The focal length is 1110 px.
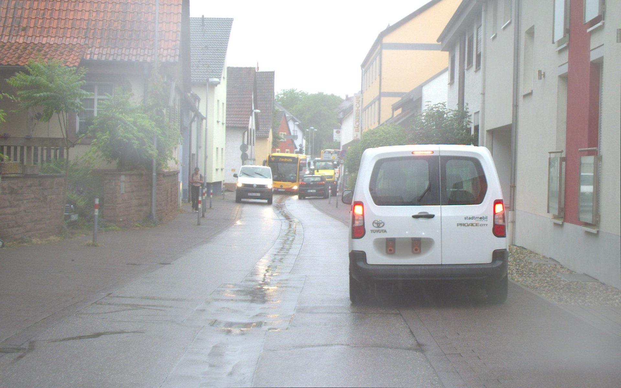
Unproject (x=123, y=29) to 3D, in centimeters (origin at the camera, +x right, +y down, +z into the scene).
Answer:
(-495, -427, 2972)

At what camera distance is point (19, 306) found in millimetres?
11692

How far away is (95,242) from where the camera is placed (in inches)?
818

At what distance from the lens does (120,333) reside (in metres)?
9.98

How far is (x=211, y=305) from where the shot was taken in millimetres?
12460

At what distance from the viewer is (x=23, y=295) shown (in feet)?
40.2

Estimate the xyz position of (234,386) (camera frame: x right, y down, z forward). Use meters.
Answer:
(-0.52, 1.38, 7.81)

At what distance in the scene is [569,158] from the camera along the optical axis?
17.5 metres

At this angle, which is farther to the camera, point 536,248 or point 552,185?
point 536,248

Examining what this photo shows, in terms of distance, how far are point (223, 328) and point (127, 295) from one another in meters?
2.32

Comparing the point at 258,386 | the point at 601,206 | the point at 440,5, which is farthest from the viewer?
the point at 440,5

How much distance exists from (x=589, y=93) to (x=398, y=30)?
1866 inches

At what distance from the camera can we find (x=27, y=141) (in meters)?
27.5

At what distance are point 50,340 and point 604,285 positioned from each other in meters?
8.30

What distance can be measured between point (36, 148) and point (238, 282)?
15383 millimetres

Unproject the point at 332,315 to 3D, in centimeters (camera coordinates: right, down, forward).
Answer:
(26, 132, 1175)

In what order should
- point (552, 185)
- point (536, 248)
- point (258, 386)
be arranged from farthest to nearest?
point (536, 248) → point (552, 185) → point (258, 386)

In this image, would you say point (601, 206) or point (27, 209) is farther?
point (27, 209)

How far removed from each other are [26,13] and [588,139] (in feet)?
59.3

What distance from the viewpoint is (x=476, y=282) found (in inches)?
464

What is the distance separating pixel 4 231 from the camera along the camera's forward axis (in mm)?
18939

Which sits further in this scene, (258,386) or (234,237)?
(234,237)

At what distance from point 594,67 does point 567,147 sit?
2.33m
